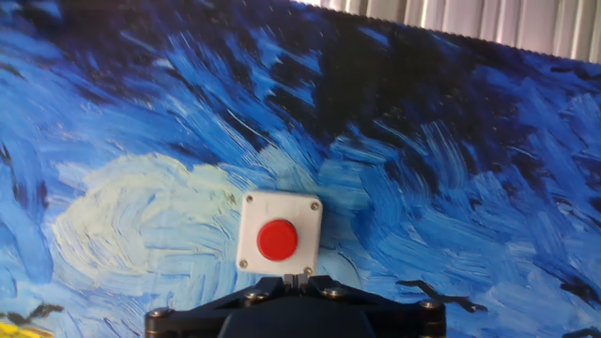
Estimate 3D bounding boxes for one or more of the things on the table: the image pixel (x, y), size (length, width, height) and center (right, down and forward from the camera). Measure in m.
white box red button: [280, 232]; [0.070, 0.069, 0.093]; [-0.018, 0.056, 0.390] m

